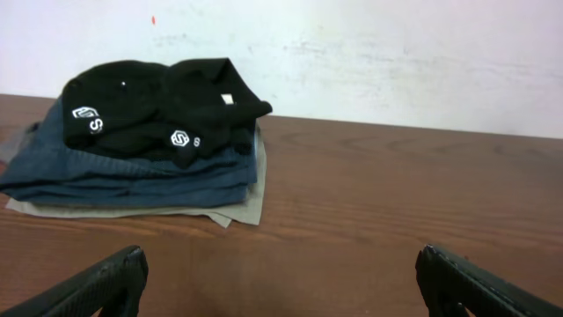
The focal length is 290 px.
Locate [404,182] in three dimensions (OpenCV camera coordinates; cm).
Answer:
(19.0, 3.7, 44.7)

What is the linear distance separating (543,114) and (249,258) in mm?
737

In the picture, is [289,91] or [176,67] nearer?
[176,67]

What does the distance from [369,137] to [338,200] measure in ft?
0.739

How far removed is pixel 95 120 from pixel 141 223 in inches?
4.79

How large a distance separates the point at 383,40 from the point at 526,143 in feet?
1.354

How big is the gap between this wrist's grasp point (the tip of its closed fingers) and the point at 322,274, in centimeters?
21.5

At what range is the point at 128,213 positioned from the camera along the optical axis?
0.330 m

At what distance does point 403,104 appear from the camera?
2.013ft

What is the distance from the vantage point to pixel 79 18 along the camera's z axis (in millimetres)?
504

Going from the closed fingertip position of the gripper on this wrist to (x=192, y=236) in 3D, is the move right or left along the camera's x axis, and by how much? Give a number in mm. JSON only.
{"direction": "left", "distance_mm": 100}

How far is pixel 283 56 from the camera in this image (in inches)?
21.73

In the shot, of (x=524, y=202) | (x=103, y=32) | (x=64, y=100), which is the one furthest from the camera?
(x=103, y=32)

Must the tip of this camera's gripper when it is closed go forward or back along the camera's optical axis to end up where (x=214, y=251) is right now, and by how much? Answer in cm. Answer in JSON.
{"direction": "forward", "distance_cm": 20.5}

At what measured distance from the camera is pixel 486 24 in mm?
533

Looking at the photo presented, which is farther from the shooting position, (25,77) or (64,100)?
(25,77)

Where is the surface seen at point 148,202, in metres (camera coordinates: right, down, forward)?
(-0.150, 0.049, 0.316)

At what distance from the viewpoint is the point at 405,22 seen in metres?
0.526

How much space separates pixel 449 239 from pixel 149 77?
425mm

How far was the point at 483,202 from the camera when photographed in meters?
0.425

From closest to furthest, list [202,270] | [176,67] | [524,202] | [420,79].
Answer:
[202,270] → [176,67] → [524,202] → [420,79]

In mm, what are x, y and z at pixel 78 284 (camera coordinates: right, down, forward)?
(-47, 29, 65)

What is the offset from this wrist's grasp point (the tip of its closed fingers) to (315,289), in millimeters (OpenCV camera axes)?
(32, 92, 179)

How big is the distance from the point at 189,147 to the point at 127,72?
14.4 centimetres

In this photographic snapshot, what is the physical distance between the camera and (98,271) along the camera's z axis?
71 millimetres

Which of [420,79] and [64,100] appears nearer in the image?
[64,100]

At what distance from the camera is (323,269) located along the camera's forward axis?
29.5cm
